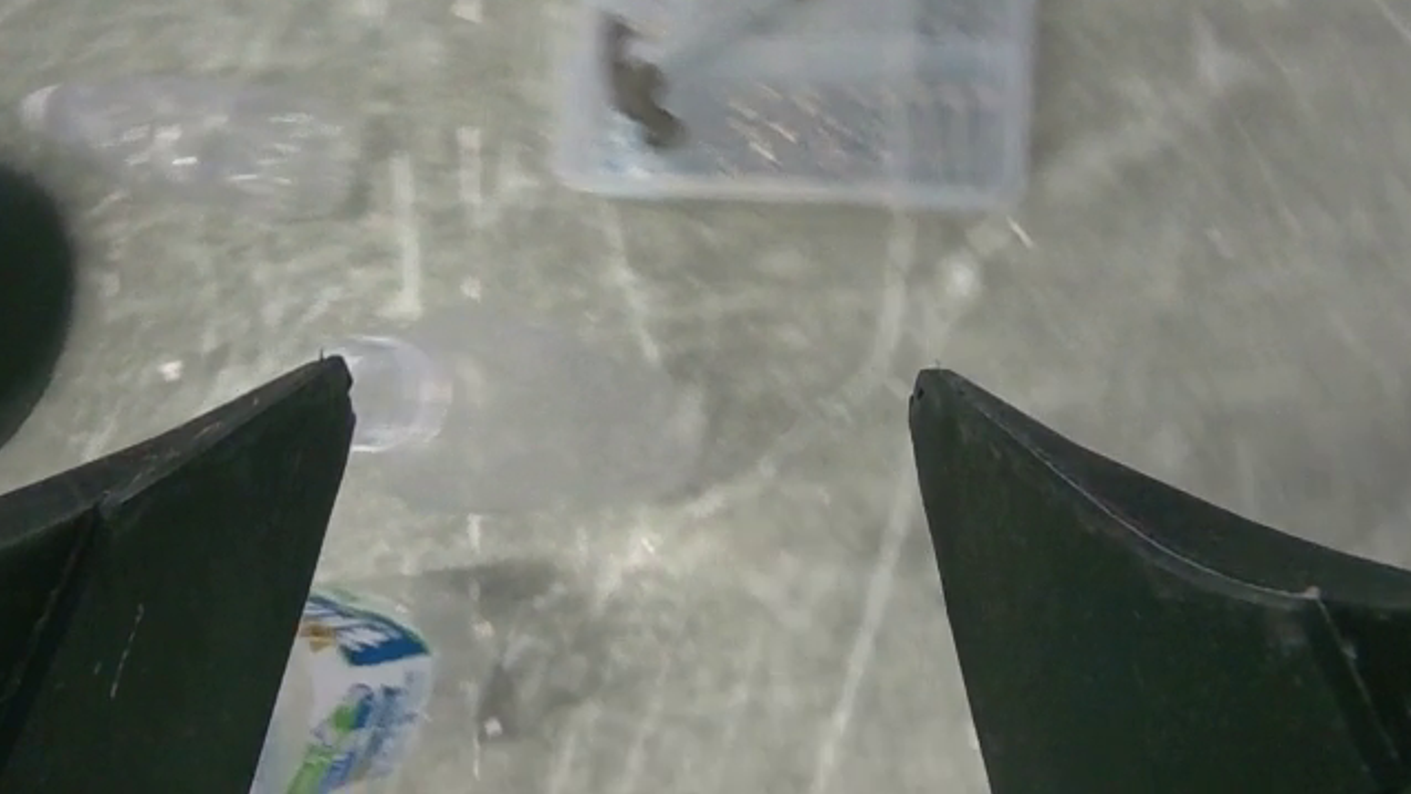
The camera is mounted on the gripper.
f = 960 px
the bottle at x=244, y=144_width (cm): 6.7
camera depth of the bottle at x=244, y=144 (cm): 51.5
